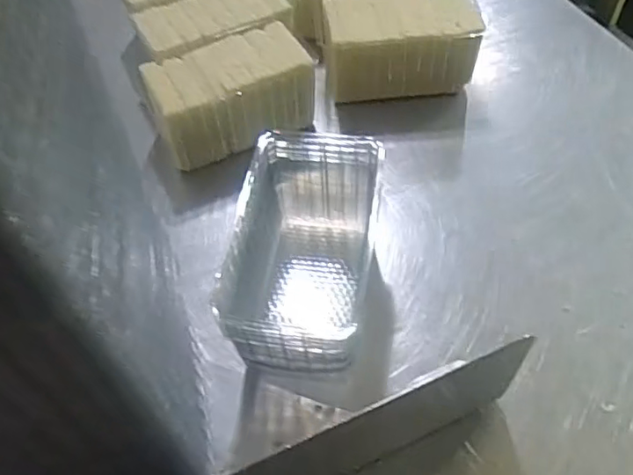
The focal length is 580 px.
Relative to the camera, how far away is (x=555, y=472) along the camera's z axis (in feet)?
1.56

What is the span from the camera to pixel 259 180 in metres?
0.56

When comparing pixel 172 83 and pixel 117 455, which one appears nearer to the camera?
pixel 117 455

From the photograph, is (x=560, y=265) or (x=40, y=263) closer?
(x=40, y=263)

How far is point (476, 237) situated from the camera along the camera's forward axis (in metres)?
0.64

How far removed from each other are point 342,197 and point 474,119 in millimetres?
244

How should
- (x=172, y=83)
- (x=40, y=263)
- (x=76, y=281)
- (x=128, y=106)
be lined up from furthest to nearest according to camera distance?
(x=128, y=106), (x=172, y=83), (x=76, y=281), (x=40, y=263)

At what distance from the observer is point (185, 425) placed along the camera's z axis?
0.38 meters

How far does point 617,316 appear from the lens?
1.861 ft

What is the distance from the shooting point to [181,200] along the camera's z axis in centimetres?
69.8

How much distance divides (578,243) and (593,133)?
0.18m

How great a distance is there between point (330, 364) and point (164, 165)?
358 millimetres

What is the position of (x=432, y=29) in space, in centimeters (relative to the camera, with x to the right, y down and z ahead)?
(13.7, -24.6, 68.9)

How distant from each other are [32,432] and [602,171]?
64.5 cm

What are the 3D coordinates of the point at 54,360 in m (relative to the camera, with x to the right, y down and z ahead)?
(-0.112, 0.052, 0.249)

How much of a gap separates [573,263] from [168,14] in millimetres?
572

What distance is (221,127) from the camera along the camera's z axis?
0.68 meters

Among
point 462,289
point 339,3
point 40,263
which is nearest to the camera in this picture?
point 40,263

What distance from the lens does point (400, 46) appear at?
0.69m

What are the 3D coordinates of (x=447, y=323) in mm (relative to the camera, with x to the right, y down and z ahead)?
(128, 84, 572)

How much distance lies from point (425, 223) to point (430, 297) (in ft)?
0.31

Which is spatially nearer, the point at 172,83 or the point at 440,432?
the point at 440,432

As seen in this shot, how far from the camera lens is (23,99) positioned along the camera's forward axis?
21.4cm
